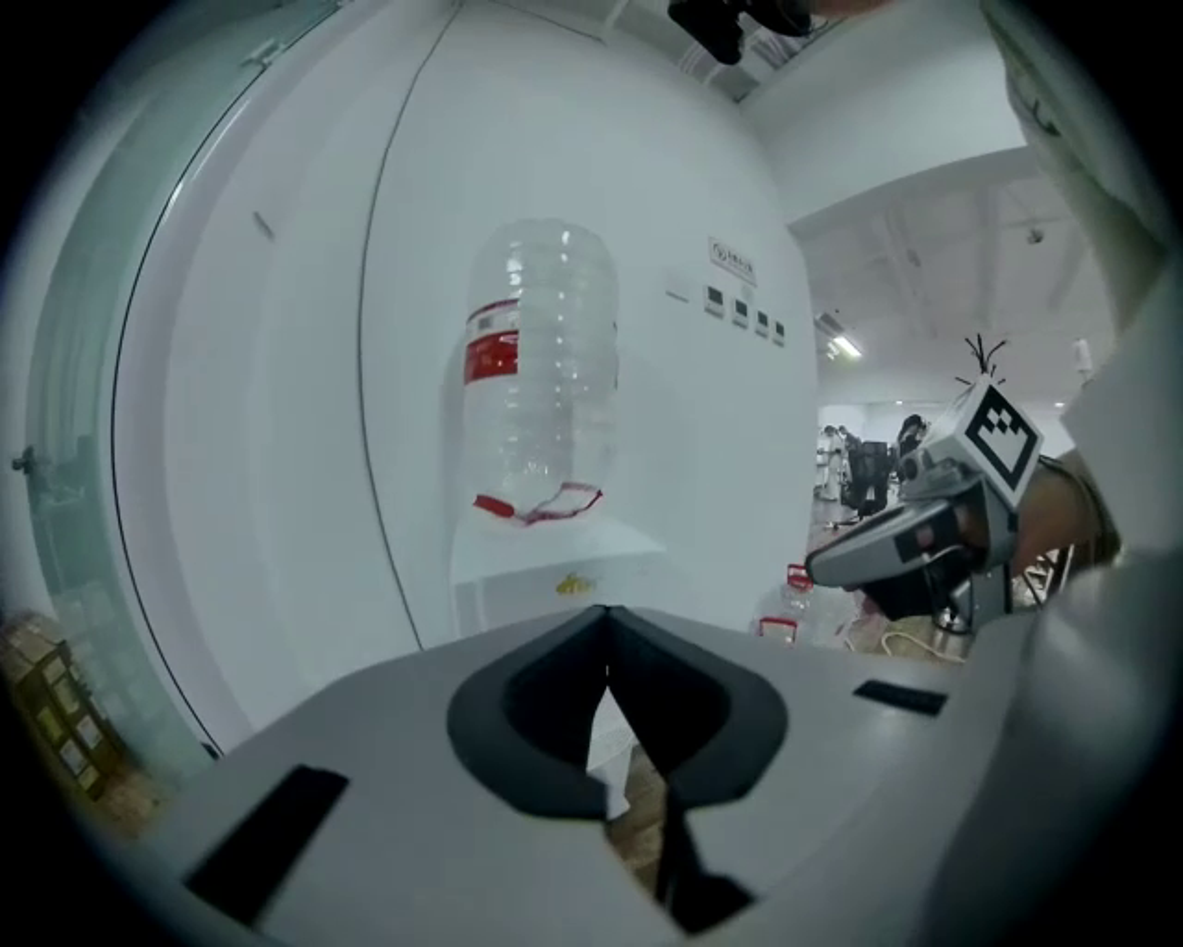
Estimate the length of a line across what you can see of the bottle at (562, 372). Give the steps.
Actual size ~ 21.3 cm
Opposite edges: (464, 371), (616, 374)
Size in the image = sqrt((616 - 464)**2 + (374 - 371)**2) = 152 px
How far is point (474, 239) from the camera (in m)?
0.461
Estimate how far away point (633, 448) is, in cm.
68.9
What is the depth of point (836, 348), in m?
3.862
